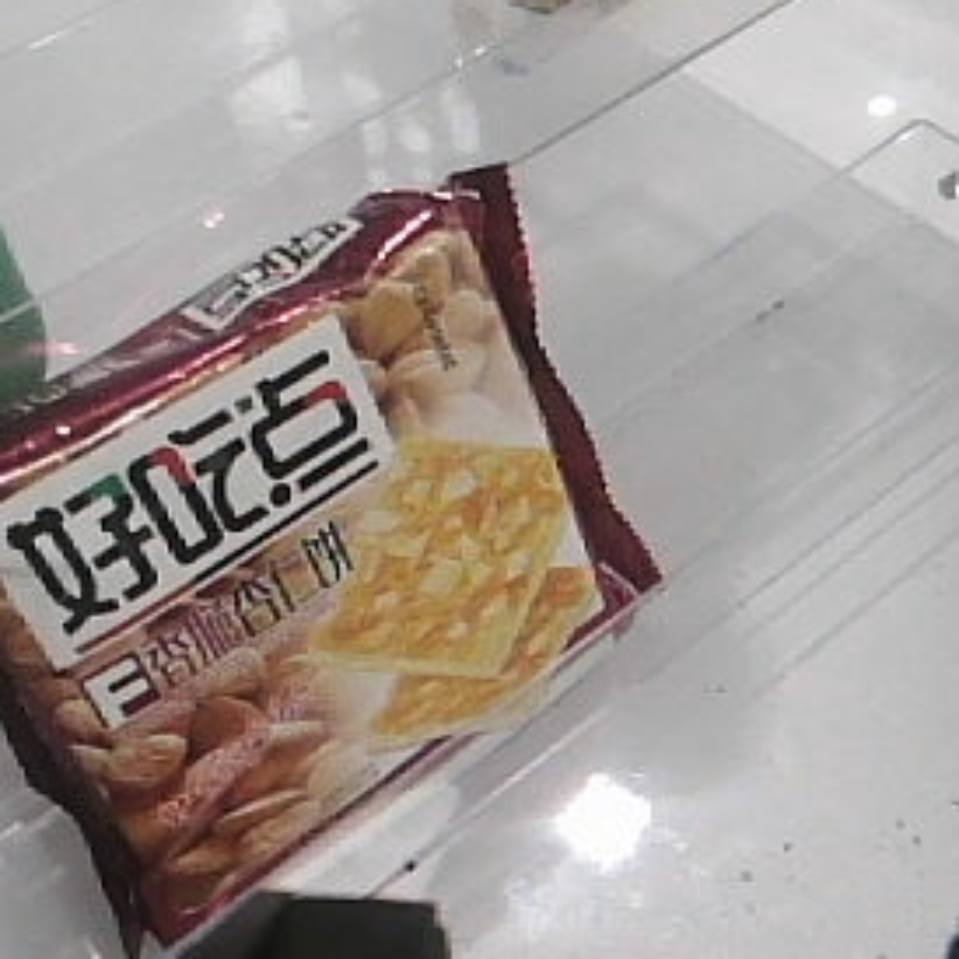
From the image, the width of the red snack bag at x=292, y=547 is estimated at 138 mm.
